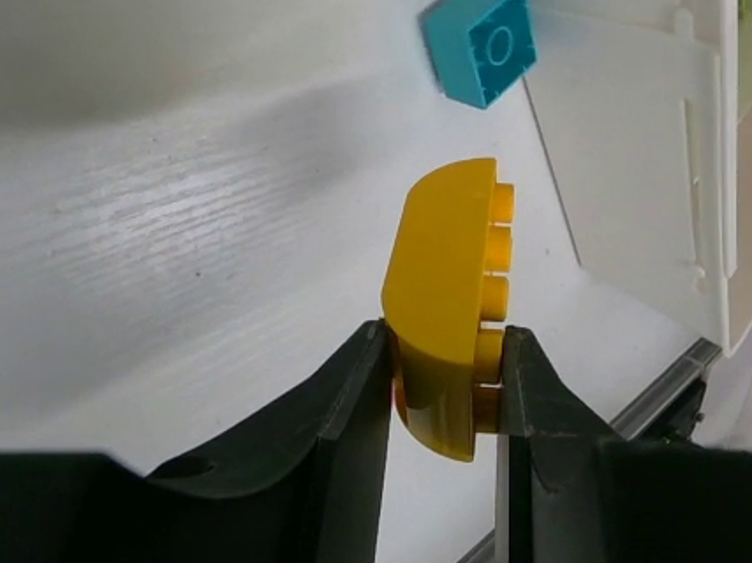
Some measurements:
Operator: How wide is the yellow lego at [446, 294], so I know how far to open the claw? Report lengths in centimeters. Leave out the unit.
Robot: 2.5
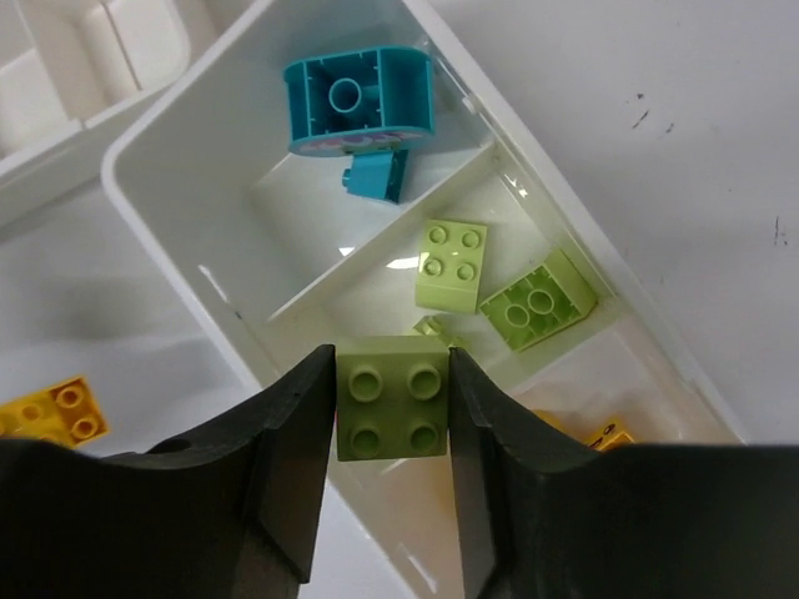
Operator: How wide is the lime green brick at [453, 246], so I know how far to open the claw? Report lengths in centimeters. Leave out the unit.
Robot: 3.0
